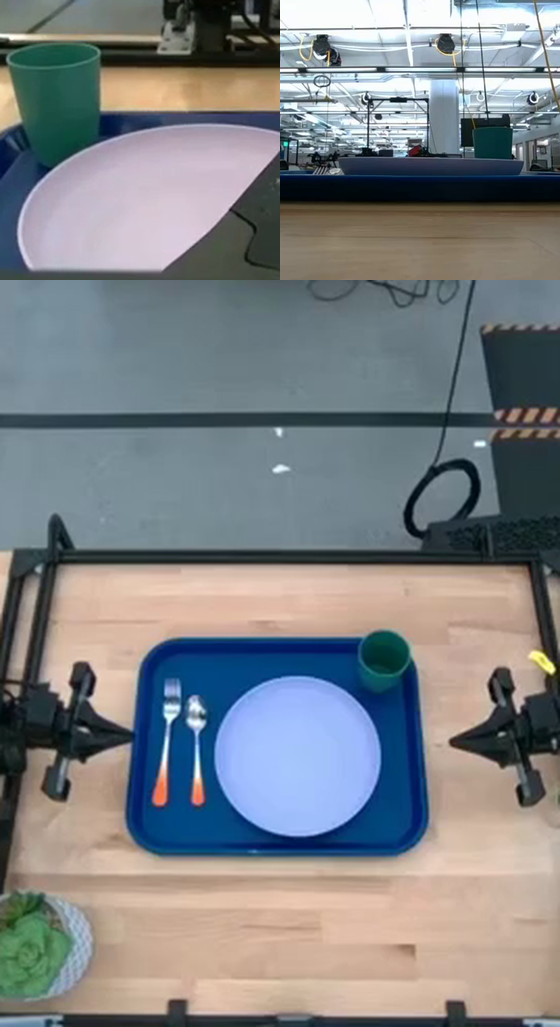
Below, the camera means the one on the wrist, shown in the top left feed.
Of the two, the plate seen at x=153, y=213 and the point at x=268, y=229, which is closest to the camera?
The nearer one is the point at x=268, y=229.
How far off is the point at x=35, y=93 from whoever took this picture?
The camera is 460 mm from the point at x=35, y=93.
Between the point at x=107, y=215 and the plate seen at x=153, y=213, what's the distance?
It comes to 35 mm.
